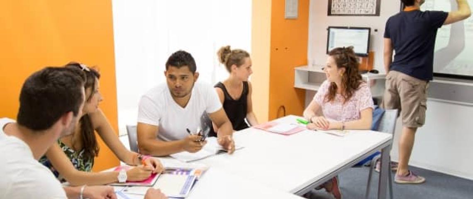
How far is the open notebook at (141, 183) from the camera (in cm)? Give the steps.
Opposite edges: (110, 183), (154, 183)
Actual size ≈ 17.8 cm
Size in the image = 154 − 110 = 44 px
Focal length ≈ 420 px
Distance from the camera = focal length × actual size ÷ size in the image = 420 × 17.8 ÷ 44 = 169.9 cm
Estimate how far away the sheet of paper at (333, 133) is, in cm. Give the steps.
Opposite edges: (316, 131), (346, 133)
Actual size ≈ 18.6 cm
Size in the image = √((346 − 316)² + (133 − 131)²) = 30 px
Distance from the camera = focal length × actual size ÷ size in the image = 420 × 18.6 ÷ 30 = 260.4 cm
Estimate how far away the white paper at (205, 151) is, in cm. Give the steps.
Opposite edges: (173, 158), (216, 138)
Actual size ≈ 24.2 cm
Size in the image = √((216 − 173)² + (158 − 138)²) = 47 px
Distance from the camera = focal length × actual size ÷ size in the image = 420 × 24.2 ÷ 47 = 216.3 cm
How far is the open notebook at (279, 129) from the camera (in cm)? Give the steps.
Opposite edges: (255, 126), (303, 130)
Actual size ≈ 30.8 cm
Size in the image = √((303 − 255)² + (130 − 126)²) = 48 px
Distance from the camera = focal length × actual size ÷ size in the image = 420 × 30.8 ÷ 48 = 269.5 cm
